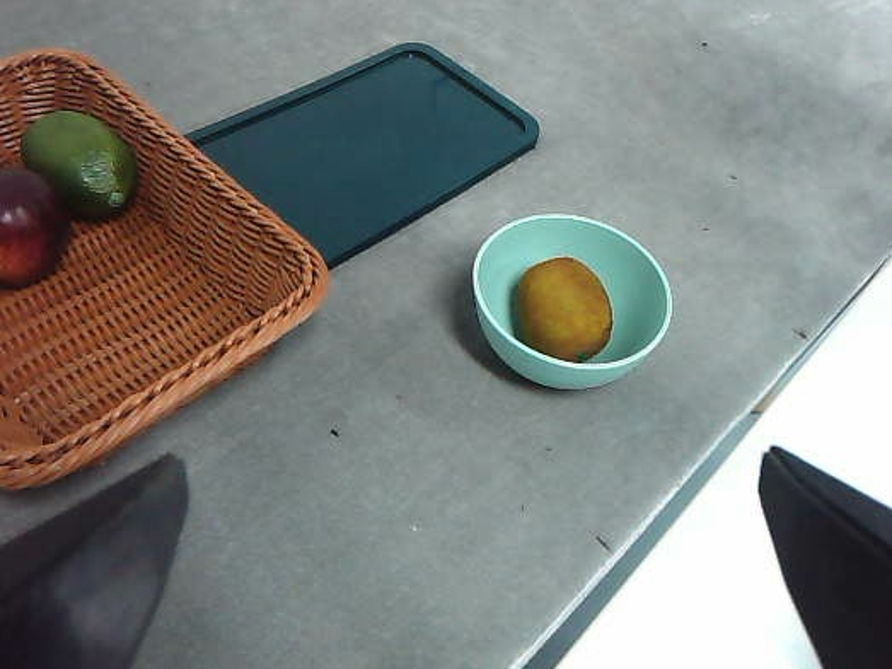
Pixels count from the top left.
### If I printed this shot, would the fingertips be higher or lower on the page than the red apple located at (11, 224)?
lower

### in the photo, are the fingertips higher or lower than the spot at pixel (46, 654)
higher

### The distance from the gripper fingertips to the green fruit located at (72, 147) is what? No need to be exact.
44 cm

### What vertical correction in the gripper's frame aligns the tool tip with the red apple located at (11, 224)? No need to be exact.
down by 5 cm

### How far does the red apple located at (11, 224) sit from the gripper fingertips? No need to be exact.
40 cm

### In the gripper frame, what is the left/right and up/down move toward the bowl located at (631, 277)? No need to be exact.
right by 10 cm / down by 10 cm

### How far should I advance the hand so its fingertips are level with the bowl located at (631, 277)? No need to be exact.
36 cm

